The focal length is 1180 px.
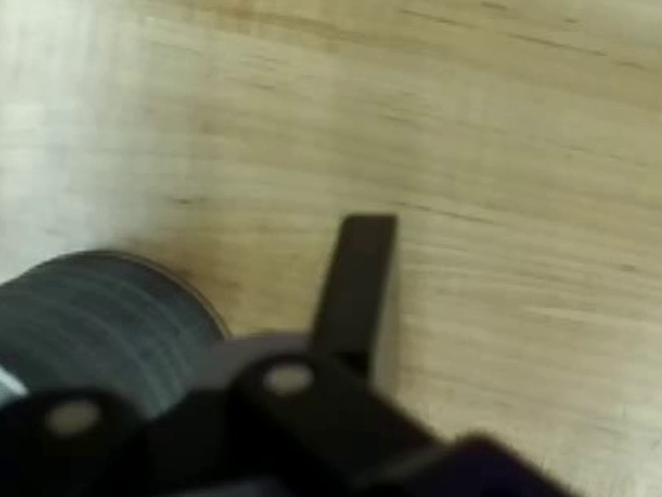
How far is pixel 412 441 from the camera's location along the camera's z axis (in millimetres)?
106

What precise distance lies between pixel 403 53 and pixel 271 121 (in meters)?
0.04

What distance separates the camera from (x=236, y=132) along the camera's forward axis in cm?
30.5

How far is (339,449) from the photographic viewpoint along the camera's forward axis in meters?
0.11

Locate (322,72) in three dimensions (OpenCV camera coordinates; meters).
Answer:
(-0.002, -0.044, 0.296)

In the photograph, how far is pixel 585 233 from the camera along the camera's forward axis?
0.28m

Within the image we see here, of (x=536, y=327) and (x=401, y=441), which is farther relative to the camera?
(x=536, y=327)

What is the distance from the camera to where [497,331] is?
0.967 ft

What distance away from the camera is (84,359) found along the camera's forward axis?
25.5 centimetres

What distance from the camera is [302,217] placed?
0.996 ft

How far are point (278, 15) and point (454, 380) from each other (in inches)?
4.03

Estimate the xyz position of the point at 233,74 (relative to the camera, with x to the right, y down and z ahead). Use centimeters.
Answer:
(-2.4, -4.4, 30.2)

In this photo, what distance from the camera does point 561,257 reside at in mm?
288

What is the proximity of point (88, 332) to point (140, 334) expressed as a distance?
16 mm

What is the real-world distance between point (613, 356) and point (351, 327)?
17.5cm

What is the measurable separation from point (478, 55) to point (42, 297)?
115 millimetres

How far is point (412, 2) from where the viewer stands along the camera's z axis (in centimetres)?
28.7

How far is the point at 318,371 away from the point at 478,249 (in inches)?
7.04

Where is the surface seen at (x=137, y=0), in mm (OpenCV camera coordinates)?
(-49, -63, 305)

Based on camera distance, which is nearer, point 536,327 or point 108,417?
point 108,417
